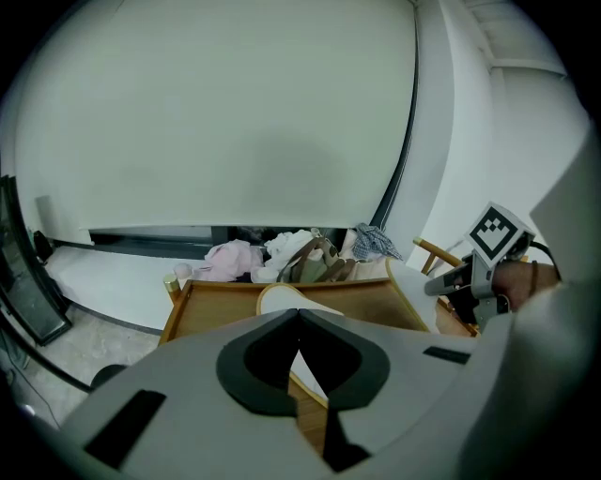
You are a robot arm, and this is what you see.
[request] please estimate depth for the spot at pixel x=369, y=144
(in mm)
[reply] Approx. 559 millimeters.
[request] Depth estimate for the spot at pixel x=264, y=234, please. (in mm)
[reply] Approx. 929 millimeters.
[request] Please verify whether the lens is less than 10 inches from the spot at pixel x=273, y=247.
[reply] No.
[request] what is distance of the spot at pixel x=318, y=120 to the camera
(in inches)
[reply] Approx. 17.9 inches.
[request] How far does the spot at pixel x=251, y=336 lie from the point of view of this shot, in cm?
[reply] Approx. 6.6 centimeters.
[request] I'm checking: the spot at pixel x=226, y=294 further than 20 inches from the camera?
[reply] No.
